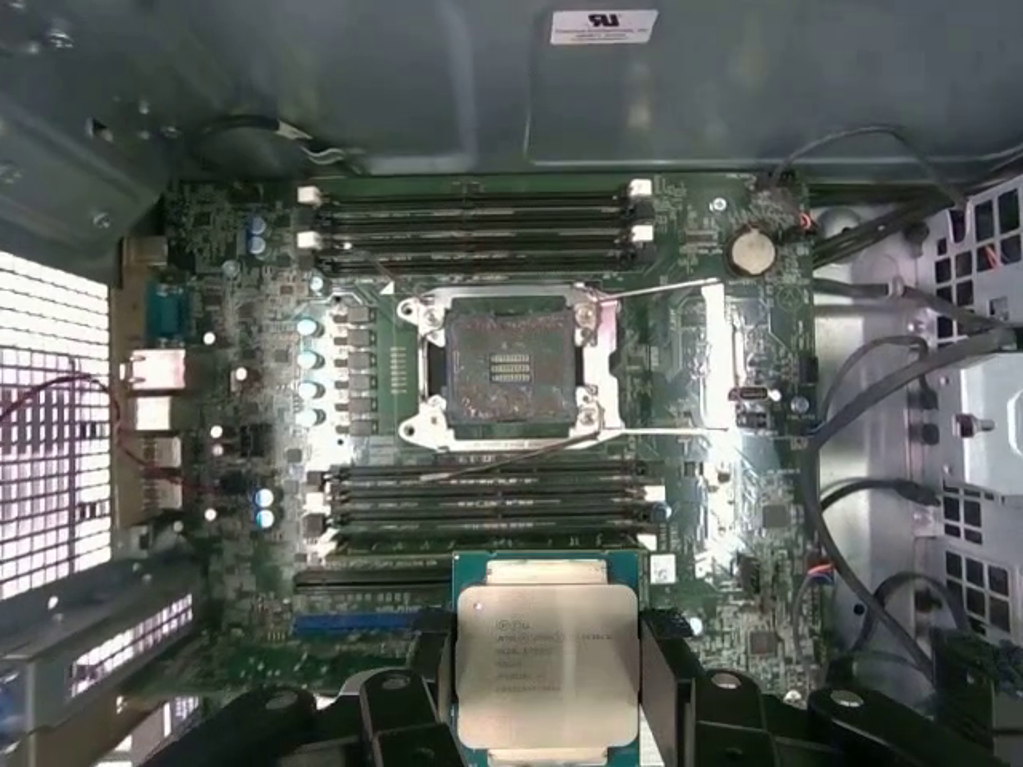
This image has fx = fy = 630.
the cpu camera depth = 0.144 meters
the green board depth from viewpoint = 0.294 meters
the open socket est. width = 0.087 meters
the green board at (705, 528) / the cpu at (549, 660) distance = 0.170 meters
